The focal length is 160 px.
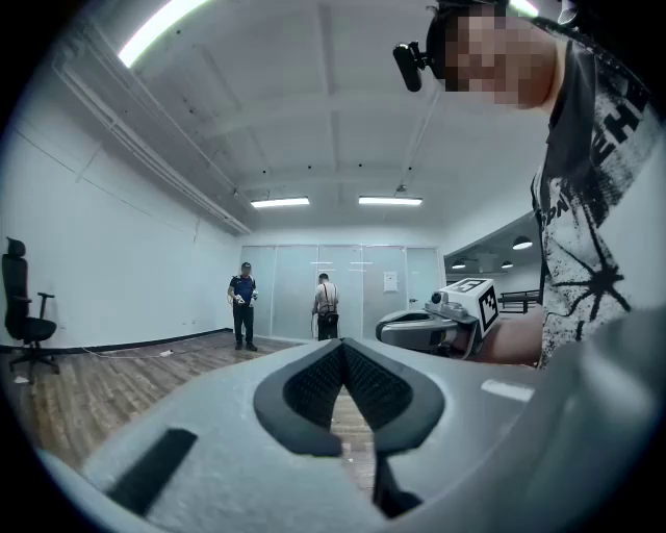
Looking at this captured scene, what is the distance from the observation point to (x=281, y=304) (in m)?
3.846

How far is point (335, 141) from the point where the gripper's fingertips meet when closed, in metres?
3.396

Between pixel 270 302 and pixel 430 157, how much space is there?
5.067 m

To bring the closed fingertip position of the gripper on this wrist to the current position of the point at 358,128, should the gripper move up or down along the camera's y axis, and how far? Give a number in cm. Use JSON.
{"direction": "up", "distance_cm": 245.1}

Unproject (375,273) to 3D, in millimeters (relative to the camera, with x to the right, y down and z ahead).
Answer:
(981, 250, 3842)

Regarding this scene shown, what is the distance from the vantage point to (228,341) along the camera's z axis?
2923mm

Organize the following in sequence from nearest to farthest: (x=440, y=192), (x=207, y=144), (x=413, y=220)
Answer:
(x=207, y=144) → (x=440, y=192) → (x=413, y=220)

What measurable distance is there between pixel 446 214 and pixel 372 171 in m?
2.389

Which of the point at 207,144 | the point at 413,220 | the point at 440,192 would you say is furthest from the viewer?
the point at 413,220

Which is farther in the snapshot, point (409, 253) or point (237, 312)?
point (409, 253)

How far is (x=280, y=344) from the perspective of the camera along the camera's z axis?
134.29 inches

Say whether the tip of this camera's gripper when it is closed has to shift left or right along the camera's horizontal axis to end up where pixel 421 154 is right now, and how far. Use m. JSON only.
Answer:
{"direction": "right", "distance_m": 1.761}

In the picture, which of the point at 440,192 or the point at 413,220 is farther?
the point at 413,220

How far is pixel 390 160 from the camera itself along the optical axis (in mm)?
2906

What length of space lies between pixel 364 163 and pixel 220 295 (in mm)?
4758

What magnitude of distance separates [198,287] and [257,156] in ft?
10.456

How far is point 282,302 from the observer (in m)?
3.854

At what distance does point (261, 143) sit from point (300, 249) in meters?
2.631

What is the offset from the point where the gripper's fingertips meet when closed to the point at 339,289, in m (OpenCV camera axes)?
(0.090, 0.602, 3.704)

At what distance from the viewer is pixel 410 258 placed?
3.874 metres

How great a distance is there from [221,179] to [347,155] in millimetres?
2902

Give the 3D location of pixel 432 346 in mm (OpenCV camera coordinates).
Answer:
(119, 102, 163)

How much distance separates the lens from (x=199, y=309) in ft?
9.331

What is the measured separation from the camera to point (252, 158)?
110.67 inches

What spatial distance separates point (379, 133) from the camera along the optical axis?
7.662 ft

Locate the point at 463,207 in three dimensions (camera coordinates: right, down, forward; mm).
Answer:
(3038, -1324, 3019)
